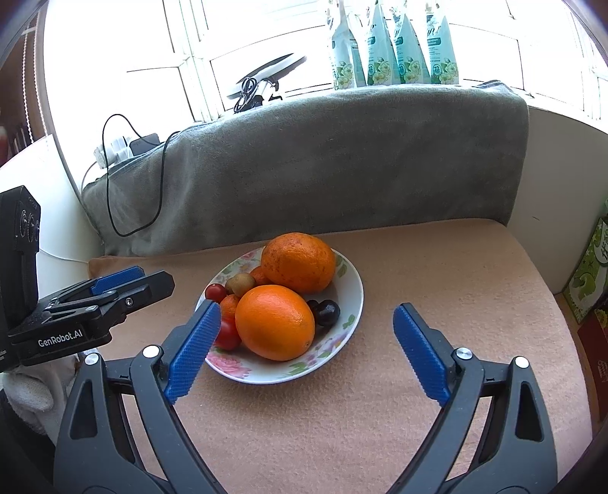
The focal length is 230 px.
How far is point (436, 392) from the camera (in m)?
0.060
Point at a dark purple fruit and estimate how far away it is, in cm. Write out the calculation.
Position in the image: (326, 312)
Edges: (322, 300), (331, 326)
Size in the image = sqrt((331 - 322)**2 + (326 - 300)**2) = 28 px
Actual size ~ 2.4 cm
Distance from the camera = focal length * actual size / size in the image = 230 * 2.4 / 28 = 19.7 cm
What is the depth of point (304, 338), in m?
0.172
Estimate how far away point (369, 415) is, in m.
0.139
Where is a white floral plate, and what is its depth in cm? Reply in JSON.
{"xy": [241, 366], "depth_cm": 17.9}
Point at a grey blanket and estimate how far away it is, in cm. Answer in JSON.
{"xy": [395, 155], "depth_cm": 23.5}
